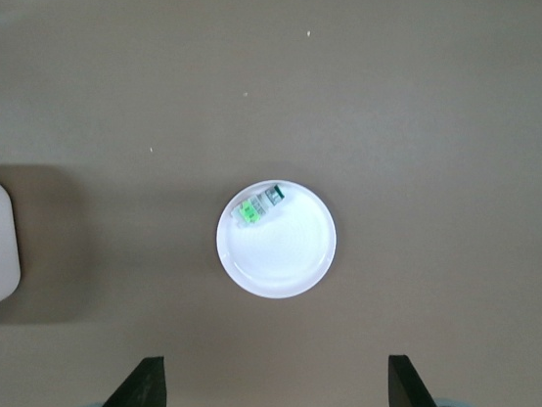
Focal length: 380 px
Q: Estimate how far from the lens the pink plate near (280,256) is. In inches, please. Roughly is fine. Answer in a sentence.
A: It's 24 inches away.
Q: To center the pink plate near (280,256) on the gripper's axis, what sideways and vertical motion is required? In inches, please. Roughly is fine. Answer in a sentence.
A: Go 1 inch to the left and 2 inches down.
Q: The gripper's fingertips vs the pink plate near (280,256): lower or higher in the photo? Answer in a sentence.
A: The gripper's fingertips are lower in the photo.
